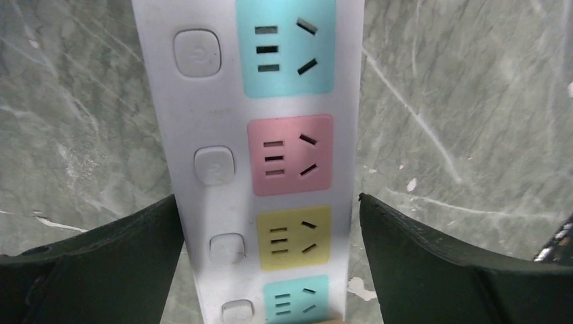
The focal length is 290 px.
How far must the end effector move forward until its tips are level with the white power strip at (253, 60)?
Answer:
0.011 metres
